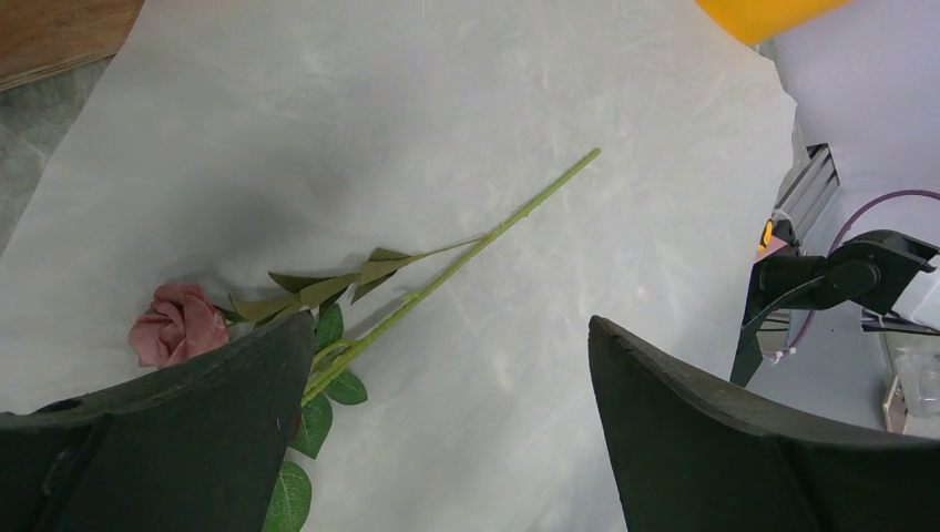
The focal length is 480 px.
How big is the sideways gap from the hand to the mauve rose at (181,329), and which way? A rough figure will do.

Left by 13 centimetres.

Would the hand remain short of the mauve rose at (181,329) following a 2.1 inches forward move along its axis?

Nope.

